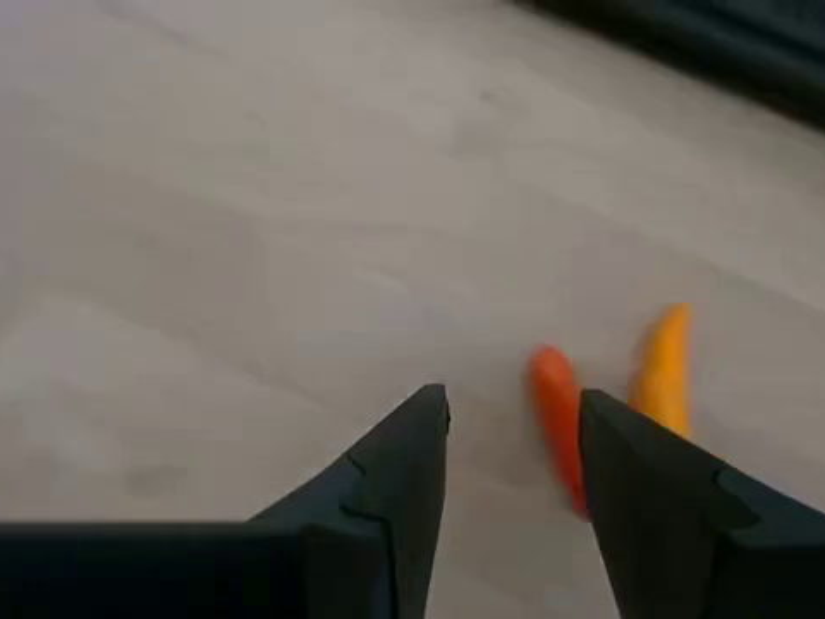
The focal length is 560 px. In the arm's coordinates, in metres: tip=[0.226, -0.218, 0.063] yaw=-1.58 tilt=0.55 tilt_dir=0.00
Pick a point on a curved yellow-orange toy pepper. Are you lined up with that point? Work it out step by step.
Curved yellow-orange toy pepper: at (659, 389)
Where the gripper would land: (501, 413)
Gap right in the image ~ 0.048 m
Gap up in the image ~ 0.006 m
Image right, in the arm's axes = (cos(yaw), sin(yaw)) = (cos(-1.58), sin(-1.58)) = (-0.009, -1.000)
Image up, in the arm's axes = (-sin(yaw), cos(yaw)) = (1.000, -0.009)
Move = gap right * image right + gap up * image up = 0.048 * (-0.009, -1.000) + 0.006 * (1.000, -0.009) = (0.006, -0.048) m
Target = tip + move = (0.226, -0.218) + (0.006, -0.048) = (0.232, -0.266) m
Length of the move = sqrt(0.006**2 + (-0.048)**2) = 0.048 m
Lined up (within 0.02 m)? 0.048 >= 0.02, so no
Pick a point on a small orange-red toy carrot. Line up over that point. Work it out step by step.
Small orange-red toy carrot: at (556, 389)
Where the gripper would land: (501, 413)
Gap right in the image ~ 0.017 m
Gap up in the image ~ 0.007 m
Image right, in the arm's axes = (cos(yaw), sin(yaw)) = (cos(-1.58), sin(-1.58)) = (-0.009, -1.000)
Image up, in the arm's axes = (-sin(yaw), cos(yaw)) = (1.000, -0.009)
Move = gap right * image right + gap up * image up = 0.017 * (-0.009, -1.000) + 0.007 * (1.000, -0.009) = (0.007, -0.017) m
Target = tip + move = (0.226, -0.218) + (0.007, -0.017) = (0.233, -0.235) m
Length of the move = sqrt(0.007**2 + (-0.017)**2) = 0.018 m
Already lined up (within 0.02 m)? 0.018 < 0.02, so yes
